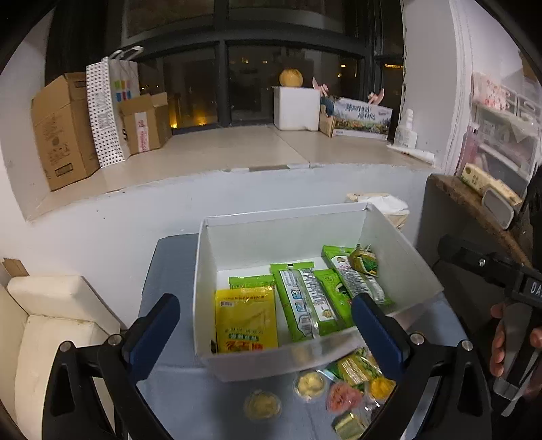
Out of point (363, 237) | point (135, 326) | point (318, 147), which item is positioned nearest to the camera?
point (135, 326)

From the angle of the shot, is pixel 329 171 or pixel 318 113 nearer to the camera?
pixel 329 171

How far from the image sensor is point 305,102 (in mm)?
660

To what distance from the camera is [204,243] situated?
0.925 ft

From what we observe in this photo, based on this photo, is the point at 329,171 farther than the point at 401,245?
Yes

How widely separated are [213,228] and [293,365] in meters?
0.223

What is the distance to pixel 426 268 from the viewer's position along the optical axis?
0.694 ft

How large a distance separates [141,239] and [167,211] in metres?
0.117

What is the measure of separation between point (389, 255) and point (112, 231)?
2.003 feet

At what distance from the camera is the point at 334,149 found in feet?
1.808

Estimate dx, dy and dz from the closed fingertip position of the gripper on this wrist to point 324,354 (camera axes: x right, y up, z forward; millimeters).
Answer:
(62, -95, 62)

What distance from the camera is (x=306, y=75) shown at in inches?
28.95

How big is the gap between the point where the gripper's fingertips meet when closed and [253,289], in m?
0.185

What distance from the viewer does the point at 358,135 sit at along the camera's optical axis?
28.05 inches

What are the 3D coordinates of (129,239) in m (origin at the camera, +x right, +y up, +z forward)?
(-0.358, -0.014, 0.455)

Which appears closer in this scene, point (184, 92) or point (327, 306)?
point (327, 306)

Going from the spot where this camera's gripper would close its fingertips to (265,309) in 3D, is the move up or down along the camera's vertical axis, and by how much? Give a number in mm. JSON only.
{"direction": "down", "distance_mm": 71}

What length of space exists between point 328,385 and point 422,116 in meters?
0.881

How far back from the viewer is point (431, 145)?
1.762 ft

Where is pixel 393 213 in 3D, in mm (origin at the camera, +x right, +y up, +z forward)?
(266, 45, 381)

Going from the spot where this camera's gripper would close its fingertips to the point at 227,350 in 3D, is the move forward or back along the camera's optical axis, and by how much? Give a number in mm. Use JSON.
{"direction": "forward", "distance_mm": 92}

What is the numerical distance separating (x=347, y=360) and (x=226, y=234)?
0.831 feet

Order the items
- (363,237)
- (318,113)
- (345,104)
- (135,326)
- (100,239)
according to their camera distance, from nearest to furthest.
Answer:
(135,326)
(363,237)
(100,239)
(345,104)
(318,113)

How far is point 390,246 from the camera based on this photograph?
287mm

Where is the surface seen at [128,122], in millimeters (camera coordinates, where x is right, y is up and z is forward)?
(-475, 382, 518)

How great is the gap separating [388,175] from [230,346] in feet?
1.847

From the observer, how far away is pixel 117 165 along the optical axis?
529mm
